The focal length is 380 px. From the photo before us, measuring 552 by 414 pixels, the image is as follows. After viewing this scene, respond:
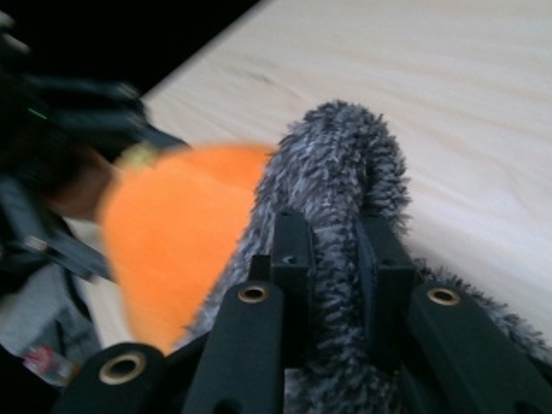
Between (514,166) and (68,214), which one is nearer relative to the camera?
(514,166)

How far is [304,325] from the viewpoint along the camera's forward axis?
0.074 metres

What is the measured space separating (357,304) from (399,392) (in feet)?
0.061

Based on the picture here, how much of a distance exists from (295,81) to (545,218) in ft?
0.855

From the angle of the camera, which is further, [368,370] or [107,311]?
[107,311]

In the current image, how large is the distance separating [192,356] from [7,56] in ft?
0.705

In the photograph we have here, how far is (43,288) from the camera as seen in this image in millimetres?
1570

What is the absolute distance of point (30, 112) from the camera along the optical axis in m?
0.205

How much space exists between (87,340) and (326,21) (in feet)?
4.133

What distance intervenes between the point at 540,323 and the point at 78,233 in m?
0.381

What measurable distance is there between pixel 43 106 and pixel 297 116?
0.193 m

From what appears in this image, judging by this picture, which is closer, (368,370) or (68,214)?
(368,370)

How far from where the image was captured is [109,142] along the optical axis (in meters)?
0.206

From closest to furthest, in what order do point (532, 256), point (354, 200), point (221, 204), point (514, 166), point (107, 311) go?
point (354, 200), point (221, 204), point (532, 256), point (514, 166), point (107, 311)

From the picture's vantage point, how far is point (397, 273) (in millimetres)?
69

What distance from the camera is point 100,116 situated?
20.6 cm

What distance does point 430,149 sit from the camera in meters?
0.242

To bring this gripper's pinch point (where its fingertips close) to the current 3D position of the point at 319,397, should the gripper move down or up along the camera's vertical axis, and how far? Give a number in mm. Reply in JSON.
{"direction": "down", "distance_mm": 30}

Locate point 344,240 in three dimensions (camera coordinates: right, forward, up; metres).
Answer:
(0.016, 0.088, -0.008)

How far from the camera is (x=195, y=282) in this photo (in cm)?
12.5

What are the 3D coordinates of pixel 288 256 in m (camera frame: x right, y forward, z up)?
(0.003, 0.074, -0.010)

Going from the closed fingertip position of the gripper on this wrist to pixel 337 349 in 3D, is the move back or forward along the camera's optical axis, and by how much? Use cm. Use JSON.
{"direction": "back", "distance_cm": 3.6}

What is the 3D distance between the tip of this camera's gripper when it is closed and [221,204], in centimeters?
3.3

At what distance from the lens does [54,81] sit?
0.699 feet

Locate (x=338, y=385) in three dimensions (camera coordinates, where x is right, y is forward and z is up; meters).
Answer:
(0.012, 0.072, -0.035)

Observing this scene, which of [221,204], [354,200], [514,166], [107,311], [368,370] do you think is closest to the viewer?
[368,370]

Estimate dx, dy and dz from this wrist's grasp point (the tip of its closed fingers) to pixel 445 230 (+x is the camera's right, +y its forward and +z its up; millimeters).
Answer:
(80, 89, -6)
